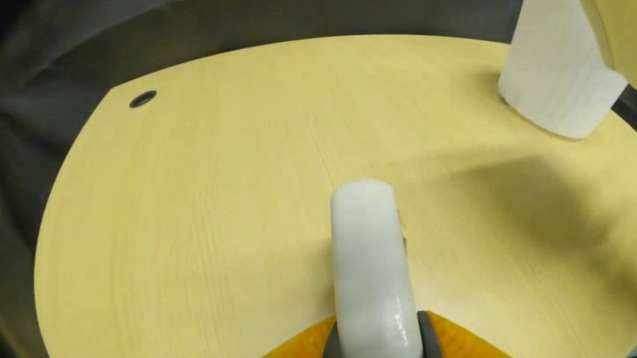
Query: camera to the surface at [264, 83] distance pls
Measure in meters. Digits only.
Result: 0.455
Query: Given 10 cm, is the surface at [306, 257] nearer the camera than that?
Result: no
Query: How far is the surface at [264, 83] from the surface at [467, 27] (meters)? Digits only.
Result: 0.622
